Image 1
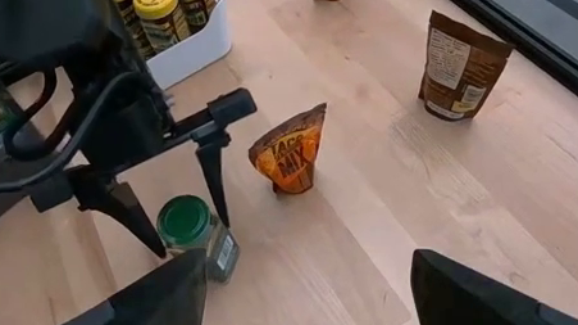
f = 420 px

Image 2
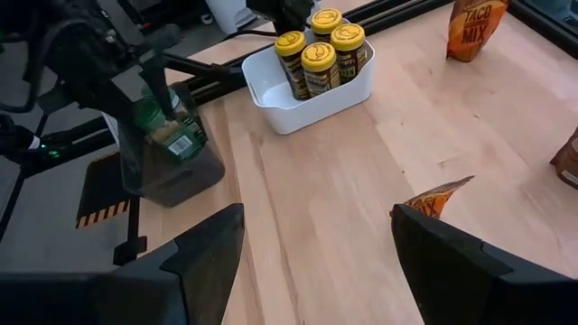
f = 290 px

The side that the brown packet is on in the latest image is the right.
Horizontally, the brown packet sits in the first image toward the right.
